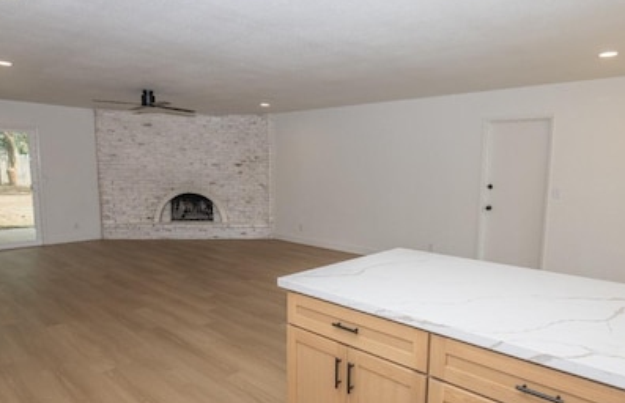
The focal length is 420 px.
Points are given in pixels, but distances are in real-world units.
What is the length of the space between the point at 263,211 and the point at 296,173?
1151 millimetres

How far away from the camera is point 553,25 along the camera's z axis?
2764 mm

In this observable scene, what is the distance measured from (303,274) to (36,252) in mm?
6782

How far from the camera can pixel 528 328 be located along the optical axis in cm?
132

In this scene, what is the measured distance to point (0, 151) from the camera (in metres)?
7.63

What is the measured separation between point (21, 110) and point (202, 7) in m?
6.31

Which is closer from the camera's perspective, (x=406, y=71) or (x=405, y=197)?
(x=406, y=71)

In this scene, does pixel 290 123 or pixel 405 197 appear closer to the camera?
pixel 405 197

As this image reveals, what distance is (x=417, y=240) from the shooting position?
6.13 meters

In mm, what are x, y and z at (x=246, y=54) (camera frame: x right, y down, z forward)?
(-552, -1299, 3936)

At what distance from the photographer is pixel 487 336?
4.23 feet

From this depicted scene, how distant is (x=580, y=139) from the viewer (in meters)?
4.42

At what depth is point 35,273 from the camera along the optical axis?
5980 mm

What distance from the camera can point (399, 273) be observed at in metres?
2.10

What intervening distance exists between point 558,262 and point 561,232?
0.36m

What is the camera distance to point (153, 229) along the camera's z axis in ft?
28.4

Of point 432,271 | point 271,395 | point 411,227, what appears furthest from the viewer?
point 411,227

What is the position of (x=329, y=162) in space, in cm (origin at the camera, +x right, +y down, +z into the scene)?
(36, -67, 752)

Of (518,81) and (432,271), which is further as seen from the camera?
(518,81)

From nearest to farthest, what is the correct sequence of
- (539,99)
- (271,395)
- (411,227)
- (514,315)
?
(514,315) → (271,395) → (539,99) → (411,227)

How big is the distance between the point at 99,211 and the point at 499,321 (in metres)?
8.53

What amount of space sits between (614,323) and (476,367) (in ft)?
1.70

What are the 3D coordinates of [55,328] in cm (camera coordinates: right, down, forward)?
(-222, 113, 395)
